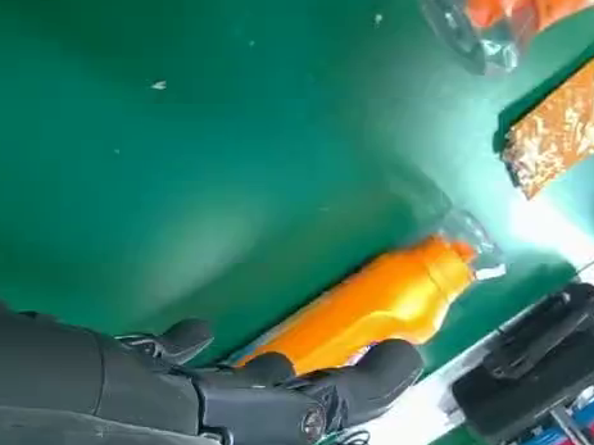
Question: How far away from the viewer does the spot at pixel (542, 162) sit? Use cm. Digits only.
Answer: 43.6

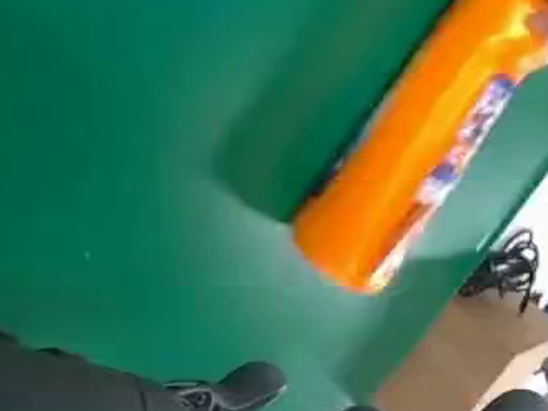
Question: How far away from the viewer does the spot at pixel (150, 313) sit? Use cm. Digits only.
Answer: 47.8

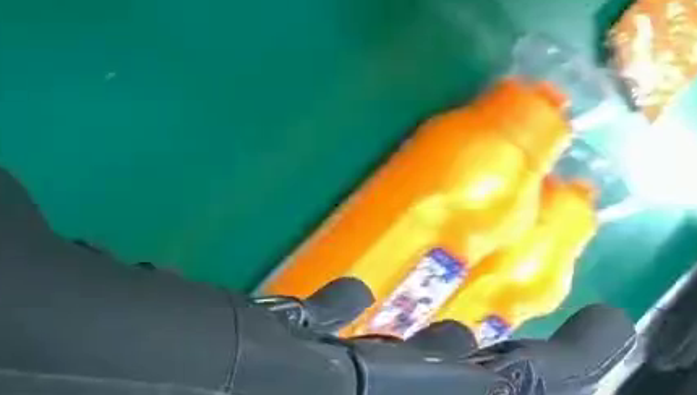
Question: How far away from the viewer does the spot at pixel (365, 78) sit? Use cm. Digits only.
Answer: 32.2

